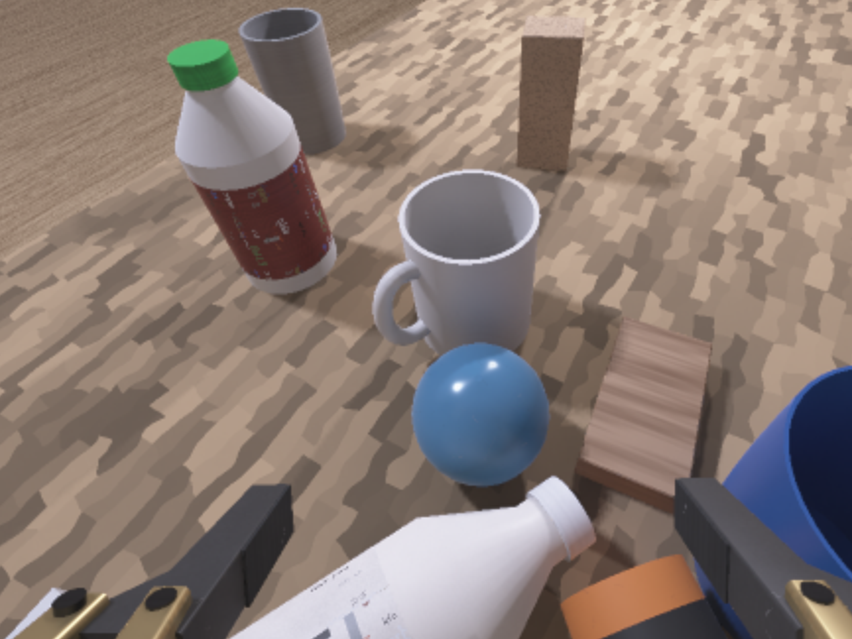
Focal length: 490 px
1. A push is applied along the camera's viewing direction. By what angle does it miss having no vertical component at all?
53°.
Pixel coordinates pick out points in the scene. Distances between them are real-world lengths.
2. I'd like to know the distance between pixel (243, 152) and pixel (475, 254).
5.9 in.
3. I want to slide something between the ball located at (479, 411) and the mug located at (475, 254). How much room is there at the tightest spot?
0.5 in.
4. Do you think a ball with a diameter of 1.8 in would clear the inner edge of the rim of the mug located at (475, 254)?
Yes.
